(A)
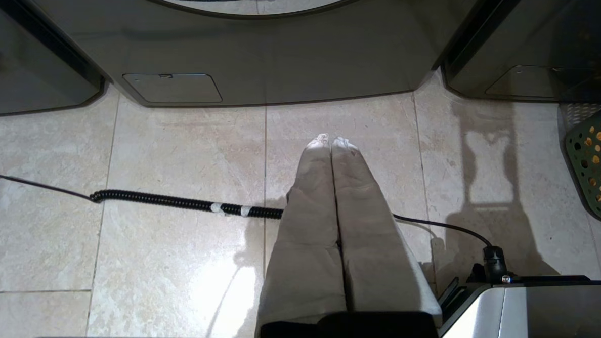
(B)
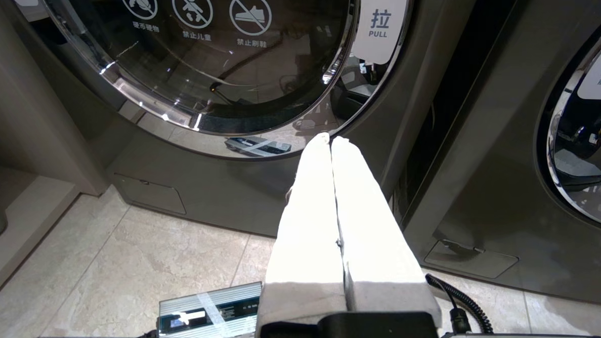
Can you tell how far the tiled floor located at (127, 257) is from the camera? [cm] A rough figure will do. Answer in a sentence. The tiled floor located at (127, 257) sits about 78cm away.
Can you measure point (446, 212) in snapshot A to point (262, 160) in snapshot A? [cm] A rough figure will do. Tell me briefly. About 39cm apart.
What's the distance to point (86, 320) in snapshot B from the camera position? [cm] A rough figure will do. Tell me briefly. Estimated at 69cm.
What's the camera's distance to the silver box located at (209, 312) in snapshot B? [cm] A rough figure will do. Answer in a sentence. That's 66cm.
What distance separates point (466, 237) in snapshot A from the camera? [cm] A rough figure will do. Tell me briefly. Maybe 65cm.
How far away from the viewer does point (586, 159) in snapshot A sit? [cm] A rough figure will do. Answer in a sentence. Point (586, 159) in snapshot A sits about 64cm away.
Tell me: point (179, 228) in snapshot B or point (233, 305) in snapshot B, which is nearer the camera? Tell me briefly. Point (233, 305) in snapshot B.
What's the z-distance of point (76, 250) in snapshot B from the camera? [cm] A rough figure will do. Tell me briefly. Roughly 79cm from the viewpoint.
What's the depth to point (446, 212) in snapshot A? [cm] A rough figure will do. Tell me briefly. Somewhere near 67cm.
